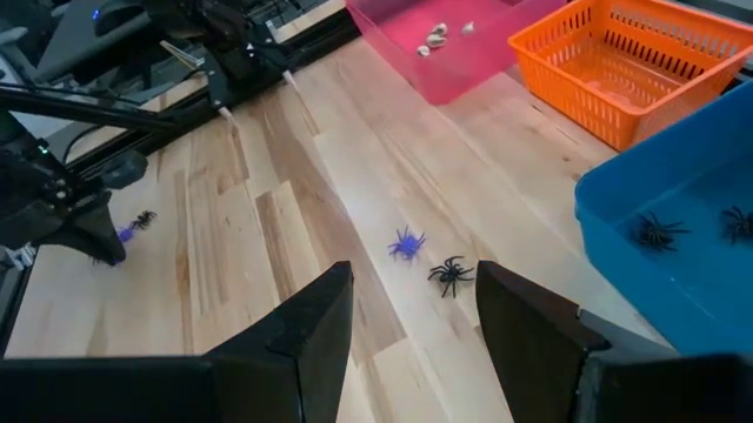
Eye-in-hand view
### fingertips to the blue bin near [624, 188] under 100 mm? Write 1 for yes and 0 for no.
0

